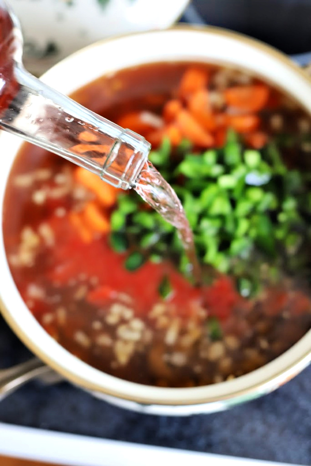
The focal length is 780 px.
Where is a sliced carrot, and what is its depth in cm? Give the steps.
Pixel: (247, 97)
Endpoints: (224, 98), (268, 97)
Apparent size = √((268 − 224)² + (98 − 97)²) = 44 px
Real size ≈ 3.0 cm
Distance = focal length × real size ÷ apparent size = 780 × 3.0 ÷ 44 = 53.2 cm
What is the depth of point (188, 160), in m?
0.512
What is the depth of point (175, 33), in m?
0.506
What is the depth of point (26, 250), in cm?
51.2
